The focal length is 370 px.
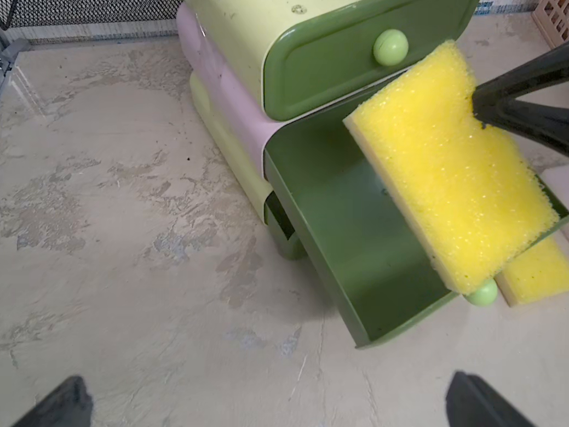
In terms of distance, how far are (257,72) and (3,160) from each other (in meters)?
0.396

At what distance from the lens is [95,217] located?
405 mm

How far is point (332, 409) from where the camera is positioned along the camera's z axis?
319 mm

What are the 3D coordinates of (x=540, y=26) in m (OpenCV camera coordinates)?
(0.421, -0.291, 0.599)

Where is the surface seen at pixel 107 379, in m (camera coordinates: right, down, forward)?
(-0.155, 0.134, 0.326)

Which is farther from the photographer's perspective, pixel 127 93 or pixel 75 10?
pixel 75 10

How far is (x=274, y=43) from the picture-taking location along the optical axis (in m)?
0.216

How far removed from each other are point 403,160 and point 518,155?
0.069 meters

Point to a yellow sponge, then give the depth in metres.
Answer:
(448, 175), 0.199 metres

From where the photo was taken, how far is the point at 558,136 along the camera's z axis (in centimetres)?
17.2

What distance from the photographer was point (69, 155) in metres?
0.450

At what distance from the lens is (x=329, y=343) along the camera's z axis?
345 mm

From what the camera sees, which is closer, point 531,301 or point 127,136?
point 531,301

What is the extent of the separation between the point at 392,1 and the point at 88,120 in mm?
414

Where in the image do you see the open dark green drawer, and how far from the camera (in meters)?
[340,221], 0.316 meters

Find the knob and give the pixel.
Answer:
(481,293)

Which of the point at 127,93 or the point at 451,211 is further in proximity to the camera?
the point at 127,93

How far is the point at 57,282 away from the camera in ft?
1.208

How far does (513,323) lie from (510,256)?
0.641 feet

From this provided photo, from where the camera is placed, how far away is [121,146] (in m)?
0.457
